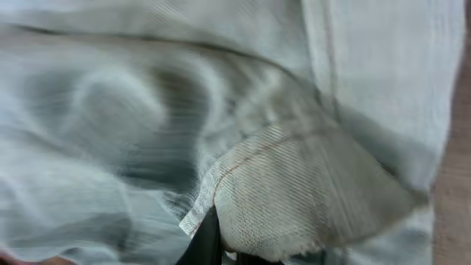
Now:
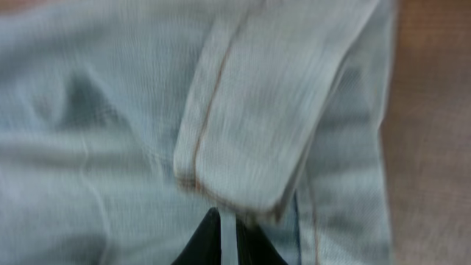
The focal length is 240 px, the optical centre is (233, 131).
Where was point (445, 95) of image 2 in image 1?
out of view
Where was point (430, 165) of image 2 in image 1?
out of view
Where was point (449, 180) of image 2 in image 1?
out of view
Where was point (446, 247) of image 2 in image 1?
out of view
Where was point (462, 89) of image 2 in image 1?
out of view
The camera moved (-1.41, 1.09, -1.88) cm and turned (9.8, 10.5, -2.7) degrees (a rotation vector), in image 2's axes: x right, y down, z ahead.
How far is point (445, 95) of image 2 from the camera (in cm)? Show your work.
Match in image 1: out of view, so can't triangulate
Estimated depth: about 9.9 cm
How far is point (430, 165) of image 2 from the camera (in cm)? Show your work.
Match in image 1: out of view, so can't triangulate
Estimated depth: about 10.6 cm
